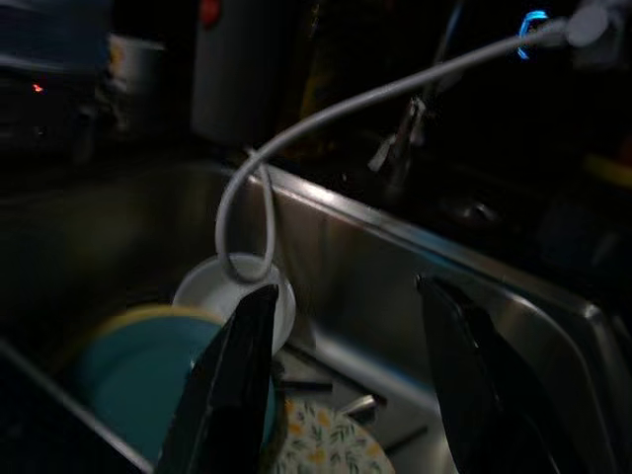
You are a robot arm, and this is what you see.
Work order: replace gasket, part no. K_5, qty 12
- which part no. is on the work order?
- The part number is K_5.
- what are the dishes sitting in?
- The dishes are sitting in a metal sink.
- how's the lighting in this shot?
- Very dark and dim.
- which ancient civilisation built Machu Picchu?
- Machu Picchu was built by the Inca.
- Which is nearer to the camera, would you say: the point at [290, 453] or the point at [195, 403]?
- The point at [195, 403], by the look of it.
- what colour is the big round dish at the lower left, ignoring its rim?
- Teal.
- Need depth of the floral-patterned dish near [321, 442] from the camera. Measure in millimetres.
- The camera is 414 millimeters from the floral-patterned dish near [321, 442].
